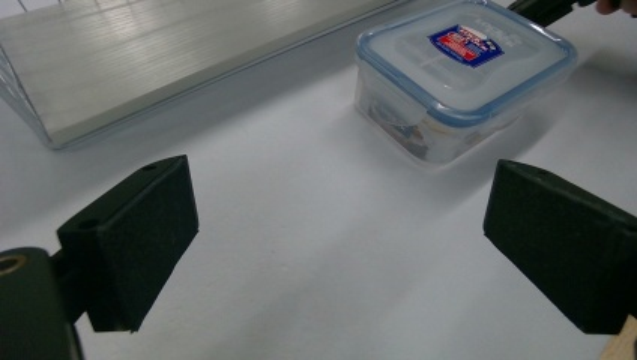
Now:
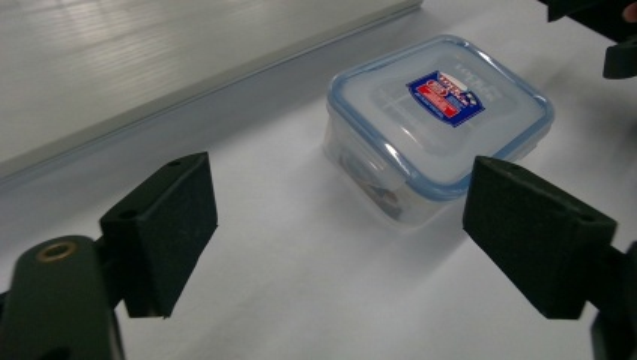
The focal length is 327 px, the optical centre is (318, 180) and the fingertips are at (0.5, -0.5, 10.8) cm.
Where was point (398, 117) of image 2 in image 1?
[420, 62]
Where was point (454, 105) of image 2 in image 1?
[473, 51]
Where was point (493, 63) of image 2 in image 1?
[514, 17]
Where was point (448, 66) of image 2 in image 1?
[468, 21]
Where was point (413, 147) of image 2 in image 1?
[434, 85]
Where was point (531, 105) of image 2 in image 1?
[552, 49]
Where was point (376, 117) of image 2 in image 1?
[399, 62]
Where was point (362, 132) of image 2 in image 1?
[387, 74]
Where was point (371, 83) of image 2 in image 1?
[395, 37]
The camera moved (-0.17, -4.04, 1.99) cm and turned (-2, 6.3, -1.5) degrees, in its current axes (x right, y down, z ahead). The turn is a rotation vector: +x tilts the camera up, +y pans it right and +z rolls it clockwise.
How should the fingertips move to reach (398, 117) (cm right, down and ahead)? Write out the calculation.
Match in image 1: (420, 62)
Lens distortion: small
With the camera's turn undone = (420, 62) rotated by (2, -6.3, 1.5) degrees = (386, 55)
Parallax in y = 55 − 117 = -62 px
Pixels from centre = 55 − 180 = -125 px
Depth = (focal length × move down − pixels from centre × move ahead) / parallax = (327 × (-4.04) − (-125) × 1.99) / (-62) = (-1321.08 − (-248.75)) / (-62) = -1072.33 / (-62) = 17.3 cm
Right of the camera = (x − centre x) × depth / focal length = (398 − 318) × 17.3 / 327 = 4.2 cm
Down from the camera = (y − centre y) × depth / focal length = (117 − 180) × 17.3 / 327 = -3.3 cm
From the fingertips = (right, down, depth) − fingertips = (4.2, -3.3, 17.3) − (0.5, -0.5, 10.8) = (3.7, -2.8, 6.5) cm
Between the fingers? no
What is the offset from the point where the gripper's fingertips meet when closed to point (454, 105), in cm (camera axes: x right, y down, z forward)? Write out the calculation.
Match in image 1: (473, 51)
Lens distortion: small
With the camera's turn undone = (473, 51) rotated by (2, -6.3, 1.5) degrees = (436, 47)
Parallax in y = 47 − 105 = -58 px
Pixels from centre = 47 − 180 = -133 px
Depth = (focal length × move down − pixels from centre × move ahead) / parallax = (327 × (-4.04) − (-133) × 1.99) / (-58) = (-1321.08 − (-264.67)) / (-58) = -1056.41 / (-58) = 18.2 cm
Right of the camera = (x − centre x) × depth / focal length = (454 − 318) × 18.2 / 327 = 7.6 cm
Down from the camera = (y − centre y) × depth / focal length = (105 − 180) × 18.2 / 327 = -4.2 cm
From the fingertips = (right, down, depth) − fingertips = (7.6, -4.2, 18.2) − (0.5, -0.5, 10.8) = (7.1, -3.7, 7.4) cm
Between the fingers? no
